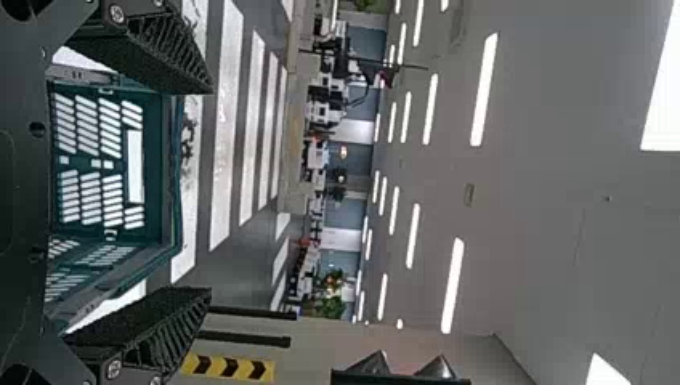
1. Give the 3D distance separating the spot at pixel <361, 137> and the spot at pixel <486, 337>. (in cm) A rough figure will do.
1011cm or so.
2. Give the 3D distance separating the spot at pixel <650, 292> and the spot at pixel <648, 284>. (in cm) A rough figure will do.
4cm or so.
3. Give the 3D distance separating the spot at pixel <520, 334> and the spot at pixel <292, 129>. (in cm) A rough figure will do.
543cm or so.
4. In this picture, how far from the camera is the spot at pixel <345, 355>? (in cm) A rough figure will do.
Roughly 268cm.
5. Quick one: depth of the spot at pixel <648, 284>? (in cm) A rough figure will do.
172cm or so.
